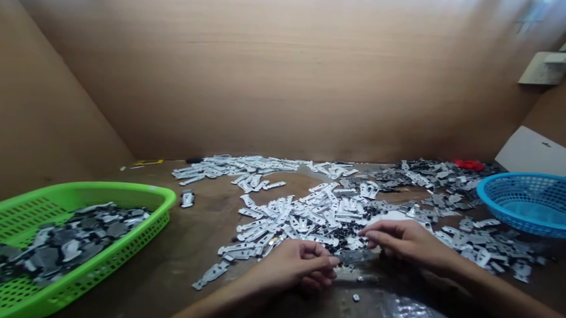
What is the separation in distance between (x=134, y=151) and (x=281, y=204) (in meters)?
0.545

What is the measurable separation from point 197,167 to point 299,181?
1.046 ft

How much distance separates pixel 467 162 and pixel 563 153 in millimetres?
212

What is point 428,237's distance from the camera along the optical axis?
0.787ft

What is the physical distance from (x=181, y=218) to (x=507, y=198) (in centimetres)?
77.3

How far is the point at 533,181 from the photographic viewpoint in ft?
1.202

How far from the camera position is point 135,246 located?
41.2cm

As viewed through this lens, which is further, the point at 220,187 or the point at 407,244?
the point at 220,187

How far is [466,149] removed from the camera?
55.9 cm

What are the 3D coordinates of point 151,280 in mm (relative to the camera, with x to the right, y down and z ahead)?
(-193, 248, 366)

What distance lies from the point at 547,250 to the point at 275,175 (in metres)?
0.644

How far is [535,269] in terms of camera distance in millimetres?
242

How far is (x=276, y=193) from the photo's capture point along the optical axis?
0.543m

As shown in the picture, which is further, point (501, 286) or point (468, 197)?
point (468, 197)

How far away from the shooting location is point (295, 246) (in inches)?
11.61

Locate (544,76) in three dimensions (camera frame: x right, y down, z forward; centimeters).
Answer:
(63.7, -27.8, 37.3)

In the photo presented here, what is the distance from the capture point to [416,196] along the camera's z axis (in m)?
0.462

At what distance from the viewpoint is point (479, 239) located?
304 mm

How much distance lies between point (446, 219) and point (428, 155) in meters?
0.328

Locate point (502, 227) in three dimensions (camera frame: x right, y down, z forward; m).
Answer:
(0.460, 0.193, 0.329)

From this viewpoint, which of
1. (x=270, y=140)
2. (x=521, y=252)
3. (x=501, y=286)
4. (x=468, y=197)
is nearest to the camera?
(x=501, y=286)

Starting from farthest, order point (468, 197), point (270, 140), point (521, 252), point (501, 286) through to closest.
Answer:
1. point (270, 140)
2. point (468, 197)
3. point (521, 252)
4. point (501, 286)
